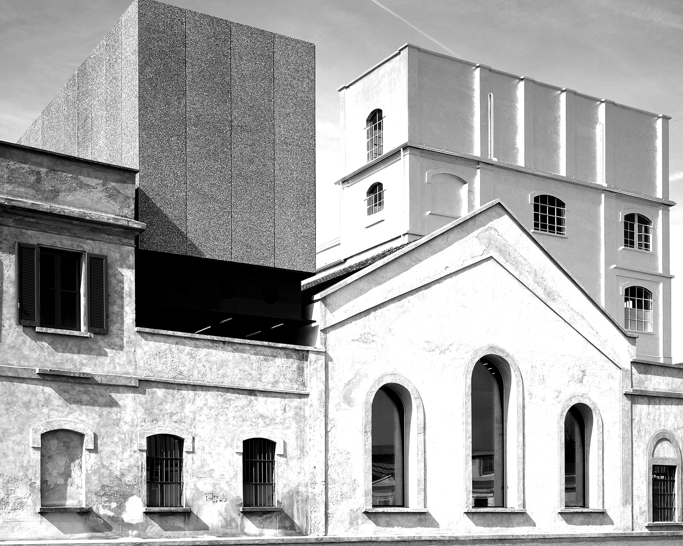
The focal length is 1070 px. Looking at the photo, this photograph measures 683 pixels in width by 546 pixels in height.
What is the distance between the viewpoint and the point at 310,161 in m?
27.2

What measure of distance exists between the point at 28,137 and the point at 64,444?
43.1 feet

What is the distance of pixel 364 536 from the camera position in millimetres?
24568

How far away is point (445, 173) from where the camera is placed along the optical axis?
4976cm

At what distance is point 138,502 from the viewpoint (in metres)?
21.8

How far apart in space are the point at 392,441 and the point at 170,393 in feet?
20.2

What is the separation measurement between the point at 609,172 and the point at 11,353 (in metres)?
40.6

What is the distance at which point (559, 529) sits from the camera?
91.4 ft

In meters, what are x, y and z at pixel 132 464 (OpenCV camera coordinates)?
(-4.26, 3.91, 21.92)

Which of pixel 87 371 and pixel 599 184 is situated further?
pixel 599 184

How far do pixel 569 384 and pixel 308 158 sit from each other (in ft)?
30.7

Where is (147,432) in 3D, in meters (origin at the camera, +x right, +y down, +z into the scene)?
(-4.01, 3.30, 22.17)

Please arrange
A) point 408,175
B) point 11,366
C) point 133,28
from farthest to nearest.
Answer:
point 408,175, point 133,28, point 11,366

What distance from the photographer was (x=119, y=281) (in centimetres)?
2244

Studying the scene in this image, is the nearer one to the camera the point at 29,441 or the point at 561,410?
the point at 29,441

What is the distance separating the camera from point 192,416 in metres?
22.8

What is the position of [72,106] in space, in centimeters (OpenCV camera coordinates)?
(-706, -436, 2819)

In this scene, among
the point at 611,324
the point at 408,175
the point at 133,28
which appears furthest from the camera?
the point at 408,175

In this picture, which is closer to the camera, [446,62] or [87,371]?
[87,371]

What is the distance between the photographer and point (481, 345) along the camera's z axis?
27.5 metres

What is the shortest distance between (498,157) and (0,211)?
3371 centimetres

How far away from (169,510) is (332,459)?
4274 millimetres

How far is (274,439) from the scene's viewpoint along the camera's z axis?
78.2 feet
